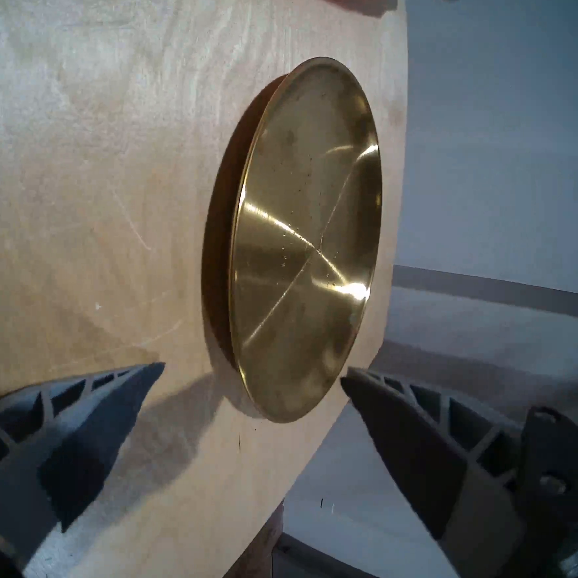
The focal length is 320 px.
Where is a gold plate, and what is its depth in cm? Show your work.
Position in the image: (306, 228)
Edge pixels: (278, 422), (330, 59)
Apparent span = √((330 - 278)² + (422 - 59)²) = 367 px
True span ≈ 20.9 cm
Distance from the camera = focal length · true span / apparent span = 320 · 20.9 / 367 = 18.2 cm
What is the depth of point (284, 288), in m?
0.18
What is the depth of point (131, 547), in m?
0.12
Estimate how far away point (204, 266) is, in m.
0.13
